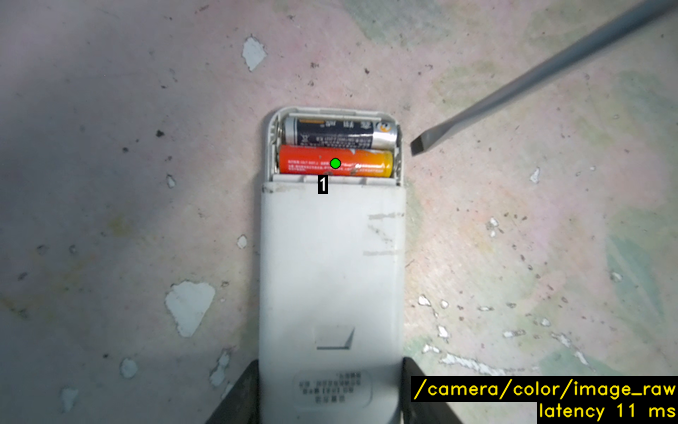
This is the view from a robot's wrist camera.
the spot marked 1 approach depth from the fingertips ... 3 centimetres
